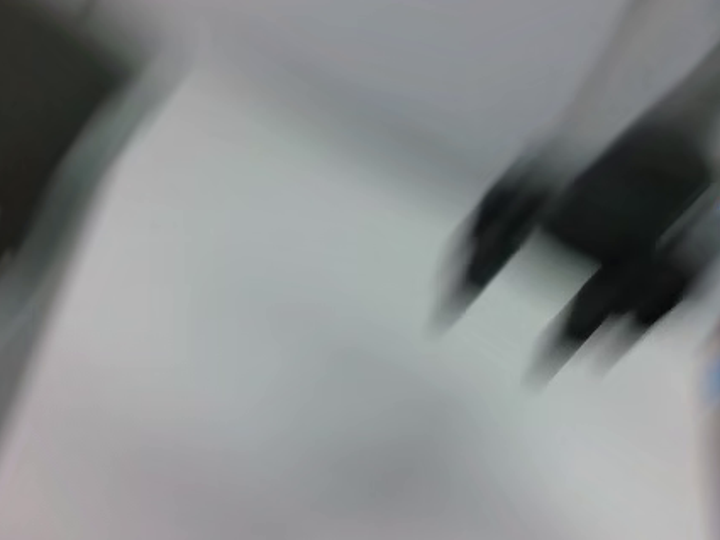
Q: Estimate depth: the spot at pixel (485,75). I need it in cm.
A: 86.7 centimetres
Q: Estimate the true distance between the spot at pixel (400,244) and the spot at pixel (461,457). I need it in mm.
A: 166 millimetres
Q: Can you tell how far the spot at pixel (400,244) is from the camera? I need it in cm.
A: 62.2 centimetres
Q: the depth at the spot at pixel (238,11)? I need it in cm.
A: 78.3 centimetres
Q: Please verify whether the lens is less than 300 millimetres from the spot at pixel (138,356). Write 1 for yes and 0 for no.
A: 0
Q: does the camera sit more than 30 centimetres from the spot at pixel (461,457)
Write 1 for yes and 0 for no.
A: 1
